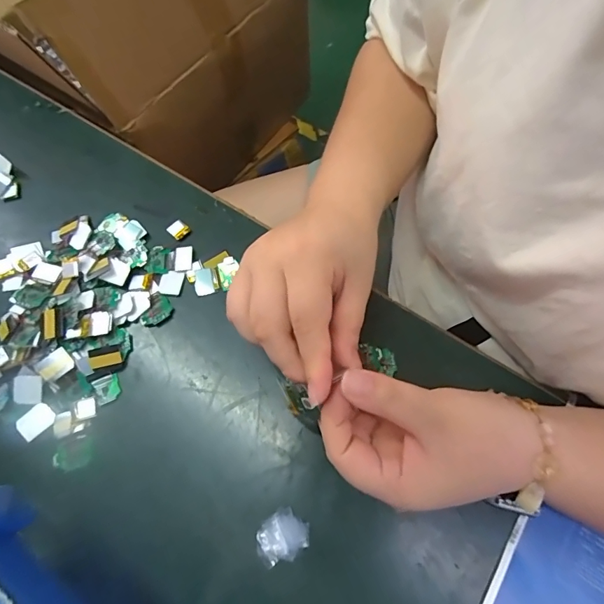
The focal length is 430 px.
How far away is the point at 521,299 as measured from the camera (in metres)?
0.259

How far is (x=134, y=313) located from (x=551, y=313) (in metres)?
0.292

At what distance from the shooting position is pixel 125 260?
354 mm

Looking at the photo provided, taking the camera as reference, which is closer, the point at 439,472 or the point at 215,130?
the point at 439,472

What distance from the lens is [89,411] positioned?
1.018 feet

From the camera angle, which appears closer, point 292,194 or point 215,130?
point 292,194

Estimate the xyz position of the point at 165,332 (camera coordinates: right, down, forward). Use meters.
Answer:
(-0.106, 0.023, 0.339)

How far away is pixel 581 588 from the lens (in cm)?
26.3

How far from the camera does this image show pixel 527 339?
0.280 meters

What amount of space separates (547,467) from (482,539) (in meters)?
0.084

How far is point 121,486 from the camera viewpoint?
298 mm

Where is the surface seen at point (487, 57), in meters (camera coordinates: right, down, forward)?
(0.101, -0.133, 0.222)

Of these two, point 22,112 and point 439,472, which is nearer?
point 439,472

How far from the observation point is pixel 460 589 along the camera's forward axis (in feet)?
0.876

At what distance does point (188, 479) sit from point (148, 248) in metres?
0.183

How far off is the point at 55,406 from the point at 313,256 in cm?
22.3

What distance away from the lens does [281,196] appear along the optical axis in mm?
478

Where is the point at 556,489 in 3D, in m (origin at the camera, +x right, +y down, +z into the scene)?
(0.136, 0.100, 0.227)

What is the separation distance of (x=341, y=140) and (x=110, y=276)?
21.2 centimetres

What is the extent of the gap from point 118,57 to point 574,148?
1.464 feet

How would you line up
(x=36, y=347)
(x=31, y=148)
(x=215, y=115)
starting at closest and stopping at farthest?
(x=36, y=347)
(x=31, y=148)
(x=215, y=115)

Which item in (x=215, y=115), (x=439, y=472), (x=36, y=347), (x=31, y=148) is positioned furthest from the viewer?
(x=215, y=115)

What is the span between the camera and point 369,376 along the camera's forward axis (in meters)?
0.221
